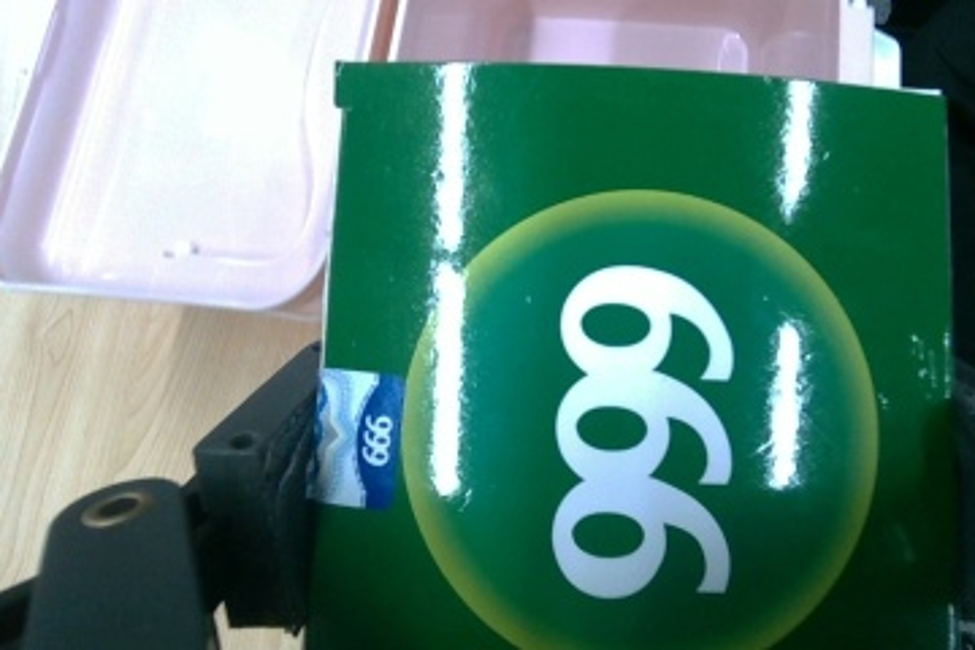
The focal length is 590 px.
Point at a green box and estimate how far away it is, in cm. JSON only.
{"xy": [635, 467], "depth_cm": 7.2}
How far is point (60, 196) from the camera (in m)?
0.243
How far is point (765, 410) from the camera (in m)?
0.072
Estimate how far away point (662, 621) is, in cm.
7.0
